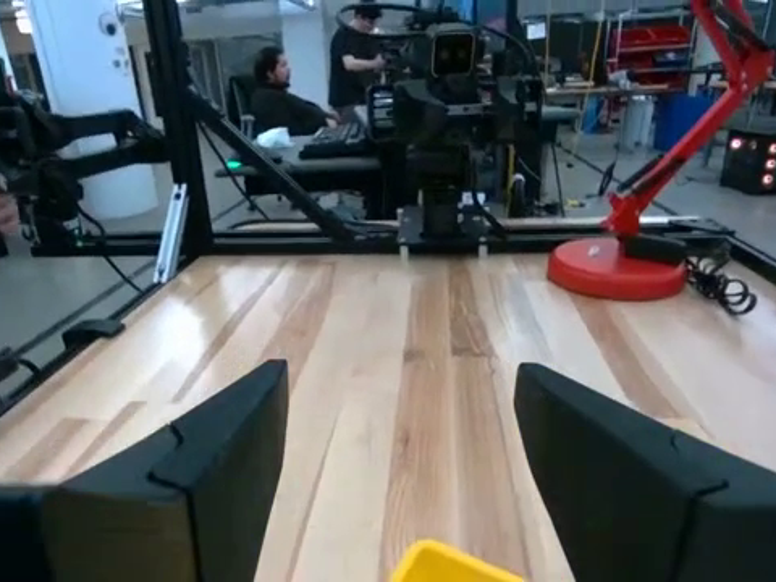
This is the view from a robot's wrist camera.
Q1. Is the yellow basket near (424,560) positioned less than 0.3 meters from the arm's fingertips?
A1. Yes

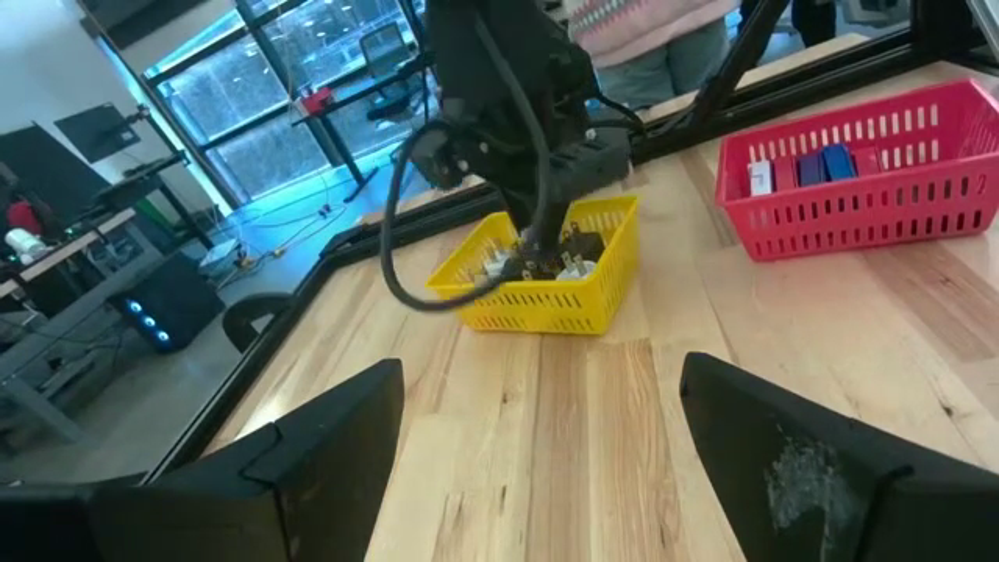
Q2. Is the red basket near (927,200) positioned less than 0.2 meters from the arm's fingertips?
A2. No

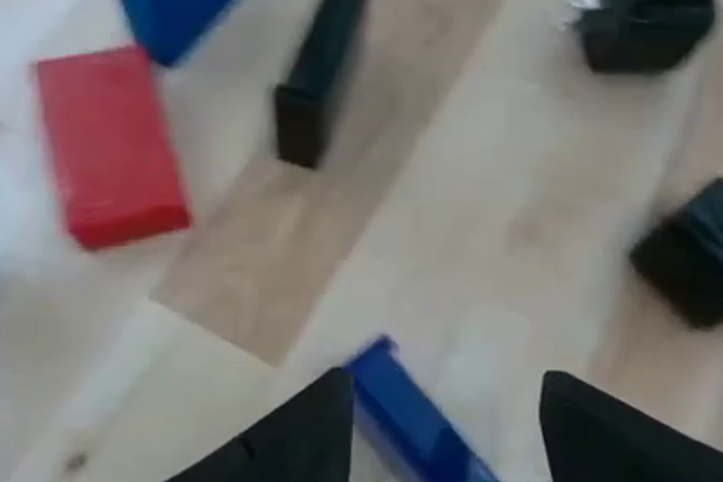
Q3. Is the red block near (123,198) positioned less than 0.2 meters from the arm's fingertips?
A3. Yes

